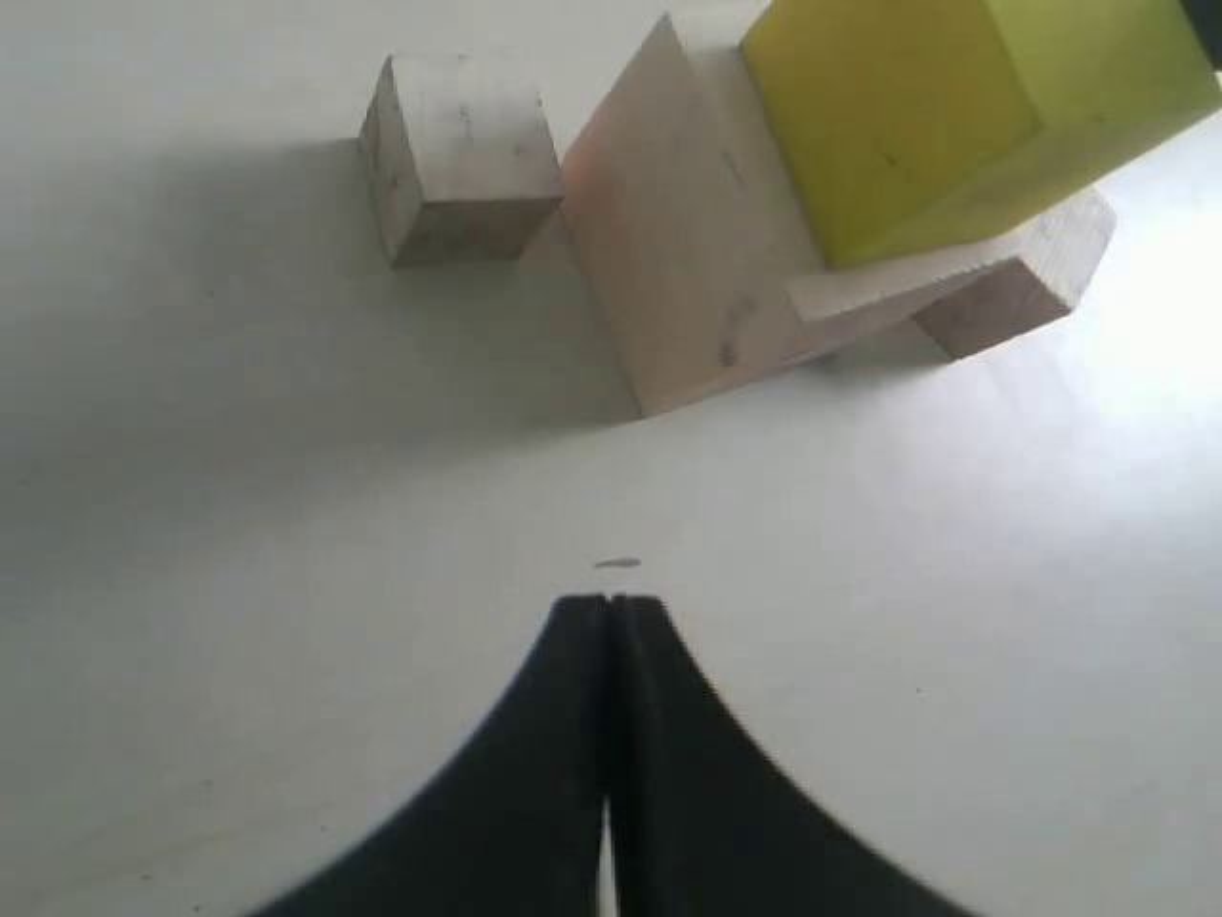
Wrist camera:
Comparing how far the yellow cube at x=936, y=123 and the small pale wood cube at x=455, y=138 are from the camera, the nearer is the yellow cube.
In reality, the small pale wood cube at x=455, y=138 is 5.1 centimeters wide.
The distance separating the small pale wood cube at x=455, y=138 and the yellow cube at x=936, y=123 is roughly 11.3 centimeters.
